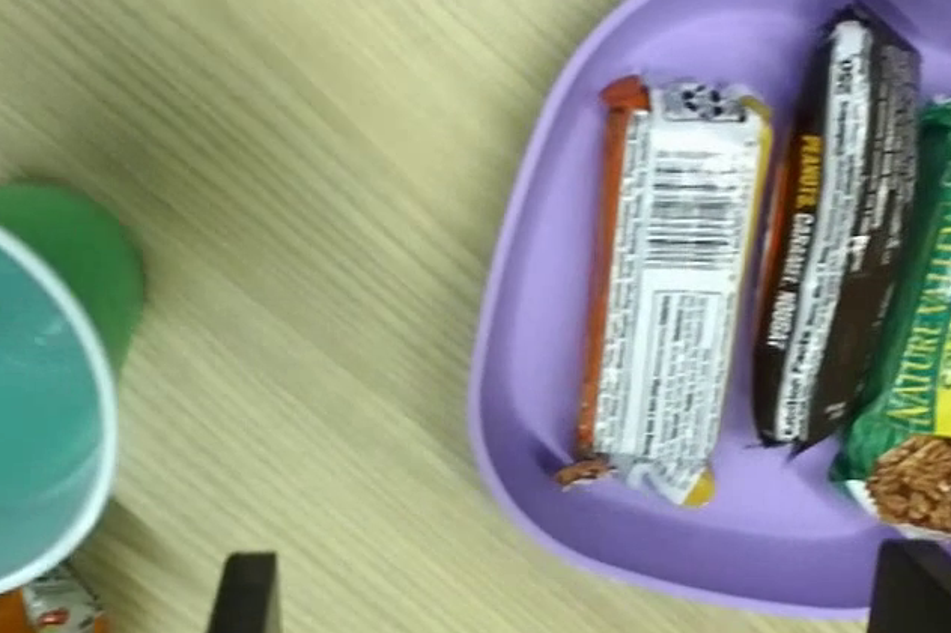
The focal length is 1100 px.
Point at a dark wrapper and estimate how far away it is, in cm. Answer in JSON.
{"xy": [844, 190], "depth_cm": 29.6}
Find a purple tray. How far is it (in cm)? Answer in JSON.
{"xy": [771, 551], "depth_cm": 36.3}
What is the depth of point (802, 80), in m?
0.311
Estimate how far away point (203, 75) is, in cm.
31.4
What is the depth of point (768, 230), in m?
0.321
